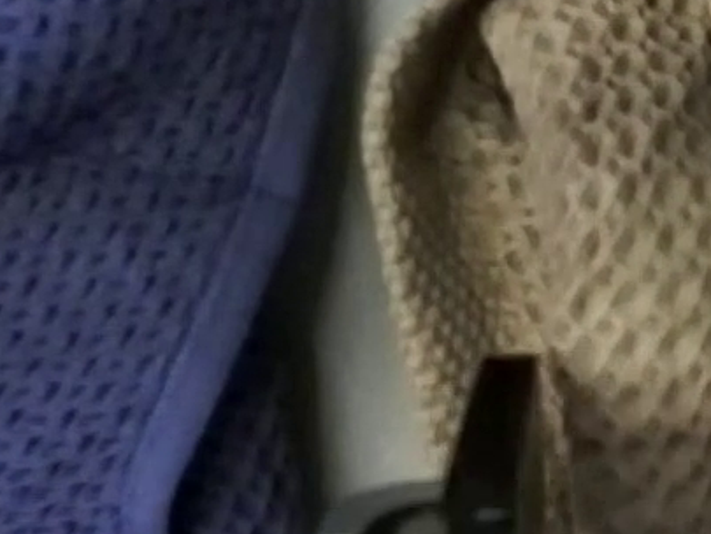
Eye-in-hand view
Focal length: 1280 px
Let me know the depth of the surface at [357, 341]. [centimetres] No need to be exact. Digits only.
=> 22
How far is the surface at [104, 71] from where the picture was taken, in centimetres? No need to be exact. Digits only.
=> 18
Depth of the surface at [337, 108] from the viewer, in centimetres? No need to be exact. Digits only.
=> 21
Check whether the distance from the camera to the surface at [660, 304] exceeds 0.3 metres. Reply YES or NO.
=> NO
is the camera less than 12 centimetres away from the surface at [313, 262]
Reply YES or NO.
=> NO
